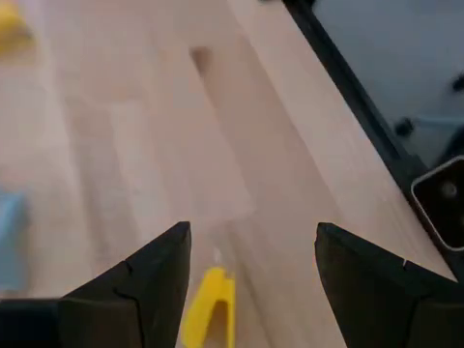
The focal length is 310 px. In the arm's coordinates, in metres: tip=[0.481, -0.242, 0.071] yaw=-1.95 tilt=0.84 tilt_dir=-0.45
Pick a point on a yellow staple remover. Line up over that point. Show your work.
Yellow staple remover: at (207, 309)
Going straight down, the gripper lands at: (231, 271)
Offset right in the picture ≈ -0.013 m
Offset up in the picture ≈ -0.020 m
Picture right, in the arm's axes = (cos(yaw), sin(yaw)) = (cos(-1.95), sin(-1.95)) = (-0.370, -0.929)
Picture up, in the arm's axes = (-sin(yaw), cos(yaw)) = (0.929, -0.370)
Move = offset right × picture right + offset up × picture up = -0.013 × (-0.370, -0.929) + (-0.020) × (0.929, -0.370) = (-0.014, 0.019) m
New position = tip + move = (0.481, -0.242) + (-0.014, 0.019) = (0.467, -0.223) m
Distance to move = √((-0.014)² + 0.019²) = 0.024 m
Lined up before moving (within 0.02 m)? 0.024 ≥ 0.02, so no
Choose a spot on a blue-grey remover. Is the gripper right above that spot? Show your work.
Blue-grey remover: at (4, 246)
Going straight down, the gripper lands at: (231, 271)
Offset right in the picture ≈ -0.113 m
Offset up in the picture ≈ 0.007 m
Picture right, in the arm's axes = (cos(yaw), sin(yaw)) = (cos(-1.95), sin(-1.95)) = (-0.370, -0.929)
Picture up, in the arm's axes = (-sin(yaw), cos(yaw)) = (0.929, -0.370)
Move = offset right × picture right + offset up × picture up = -0.113 × (-0.370, -0.929) + 0.007 × (0.929, -0.370) = (0.048, 0.102) m
New position = tip + move = (0.481, -0.242) + (0.048, 0.102) = (0.529, -0.140) m
Distance to move = √(0.048² + 0.102²) = 0.113 m
Lined up (within 0.02 m)? 0.113 ≥ 0.02, so no
